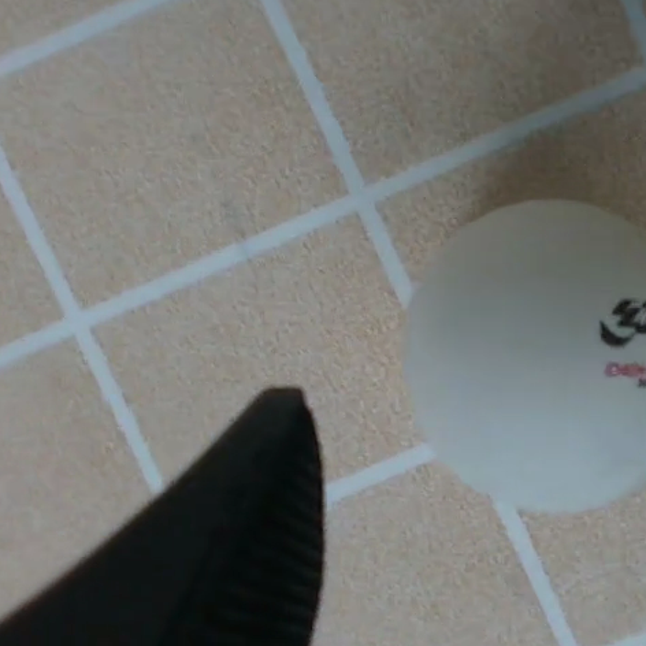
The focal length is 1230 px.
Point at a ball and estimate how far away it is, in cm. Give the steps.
Pixel: (553, 322)
Endpoints: (554, 201), (554, 512)
Apparent size = 512 - 201 = 311 px
Real size ≈ 3.9 cm
Distance from the camera = focal length * real size / apparent size = 1230 * 3.9 / 311 = 15.4 cm
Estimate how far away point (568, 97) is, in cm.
18.2
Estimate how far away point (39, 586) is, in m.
0.20
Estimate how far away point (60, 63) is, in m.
0.19
